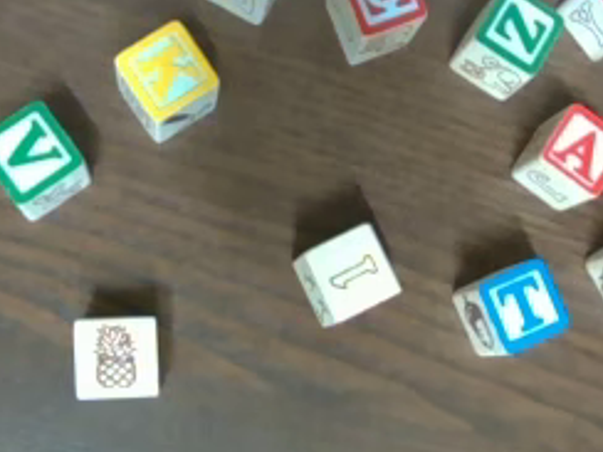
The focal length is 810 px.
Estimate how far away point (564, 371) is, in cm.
35.1
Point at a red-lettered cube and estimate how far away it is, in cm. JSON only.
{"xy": [579, 149], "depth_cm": 32.5}
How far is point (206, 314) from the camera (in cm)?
33.3
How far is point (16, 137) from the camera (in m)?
0.30
